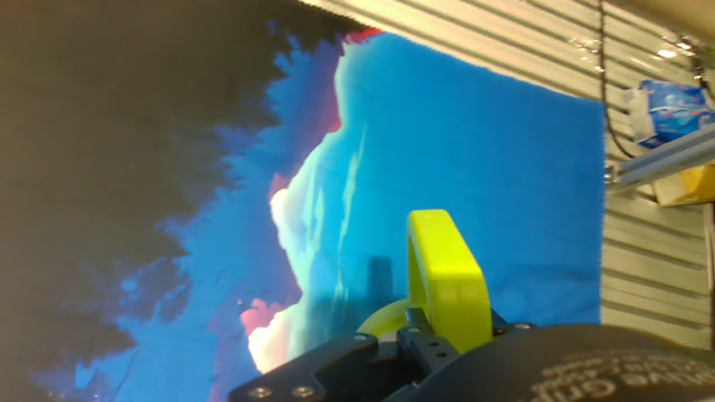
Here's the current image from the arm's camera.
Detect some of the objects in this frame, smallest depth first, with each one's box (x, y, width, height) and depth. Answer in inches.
1. yellow box: [654, 162, 61, 45]; 29.4 in
2. blue white plastic package: [625, 80, 90, 69]; 30.8 in

